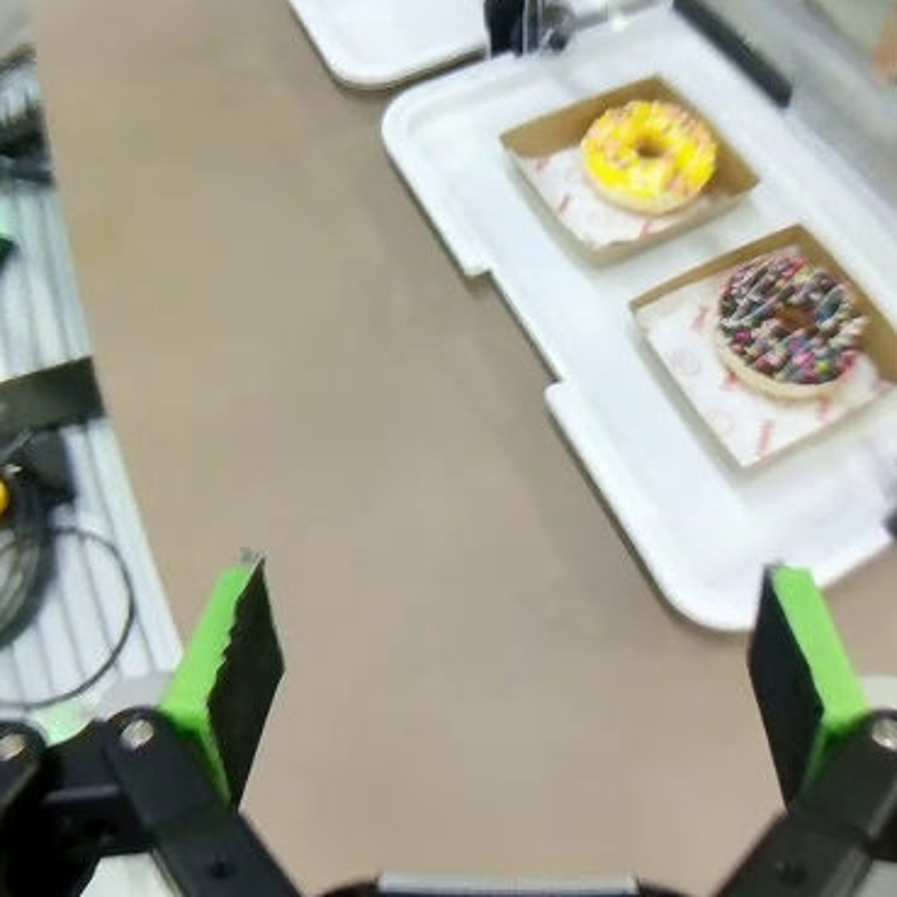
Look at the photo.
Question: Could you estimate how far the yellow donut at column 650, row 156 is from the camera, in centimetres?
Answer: Roughly 62.0 cm.

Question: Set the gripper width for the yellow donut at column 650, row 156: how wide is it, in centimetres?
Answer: Roughly 9.2 cm.

